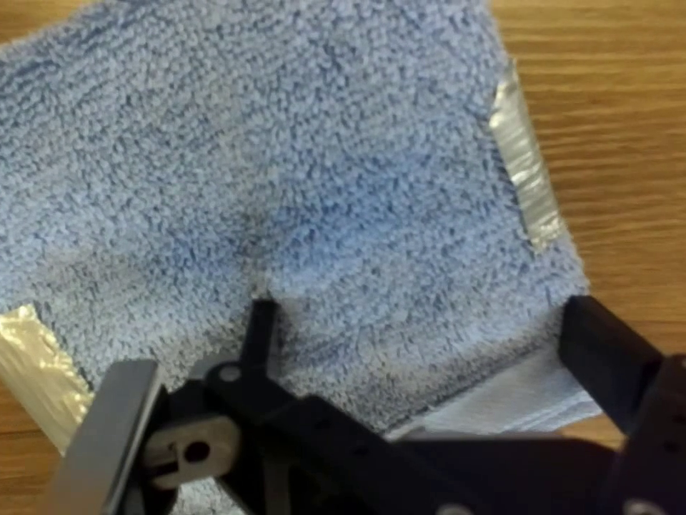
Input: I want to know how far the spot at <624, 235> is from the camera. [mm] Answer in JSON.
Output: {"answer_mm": 161}
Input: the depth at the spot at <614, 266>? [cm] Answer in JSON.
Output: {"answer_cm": 16.4}
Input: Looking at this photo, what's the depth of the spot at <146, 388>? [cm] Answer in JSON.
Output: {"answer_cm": 10.5}
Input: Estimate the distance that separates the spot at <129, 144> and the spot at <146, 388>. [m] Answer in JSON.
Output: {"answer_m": 0.069}
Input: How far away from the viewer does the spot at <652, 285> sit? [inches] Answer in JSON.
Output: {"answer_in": 6.5}
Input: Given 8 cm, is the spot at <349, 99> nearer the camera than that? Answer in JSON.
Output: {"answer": false}
